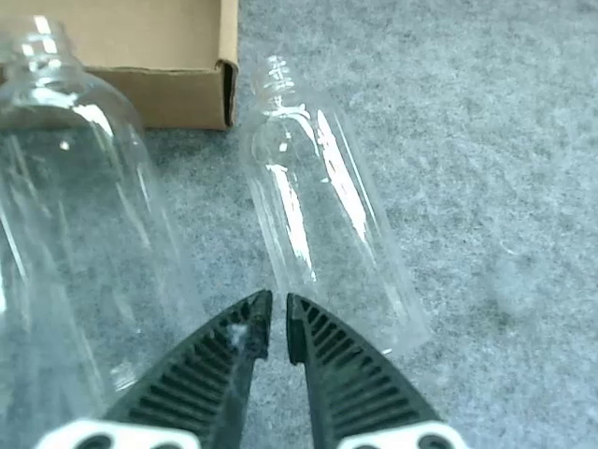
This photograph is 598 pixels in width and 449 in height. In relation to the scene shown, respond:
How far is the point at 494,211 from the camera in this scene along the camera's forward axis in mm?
179

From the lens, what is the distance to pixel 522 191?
0.184 m

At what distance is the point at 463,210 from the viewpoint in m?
0.177

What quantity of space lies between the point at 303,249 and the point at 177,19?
0.384ft

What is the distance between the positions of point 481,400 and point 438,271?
0.049 metres

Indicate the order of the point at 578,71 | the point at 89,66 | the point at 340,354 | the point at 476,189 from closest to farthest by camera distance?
1. the point at 340,354
2. the point at 89,66
3. the point at 476,189
4. the point at 578,71

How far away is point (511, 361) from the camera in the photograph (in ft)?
0.527

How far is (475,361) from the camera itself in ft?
0.520

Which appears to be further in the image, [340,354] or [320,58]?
[320,58]

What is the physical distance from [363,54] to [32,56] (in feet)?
0.440

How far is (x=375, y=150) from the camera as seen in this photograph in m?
0.180

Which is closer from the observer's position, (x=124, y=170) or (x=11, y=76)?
(x=11, y=76)

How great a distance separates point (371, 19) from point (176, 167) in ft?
0.388

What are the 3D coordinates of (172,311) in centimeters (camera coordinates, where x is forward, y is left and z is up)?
(14.9, 4.8, -3.0)

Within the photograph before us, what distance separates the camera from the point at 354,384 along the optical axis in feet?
0.298

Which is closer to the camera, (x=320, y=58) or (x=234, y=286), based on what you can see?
(x=234, y=286)

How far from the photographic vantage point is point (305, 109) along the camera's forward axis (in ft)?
0.595

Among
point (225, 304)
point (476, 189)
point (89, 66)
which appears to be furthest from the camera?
point (476, 189)

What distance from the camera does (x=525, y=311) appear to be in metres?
0.167

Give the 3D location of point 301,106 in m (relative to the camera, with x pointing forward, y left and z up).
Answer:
(0.182, 0.004, 0.051)

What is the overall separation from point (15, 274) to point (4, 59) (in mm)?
73

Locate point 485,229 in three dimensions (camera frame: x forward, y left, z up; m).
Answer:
(0.176, -0.073, -0.002)

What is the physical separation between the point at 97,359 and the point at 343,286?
0.088 m
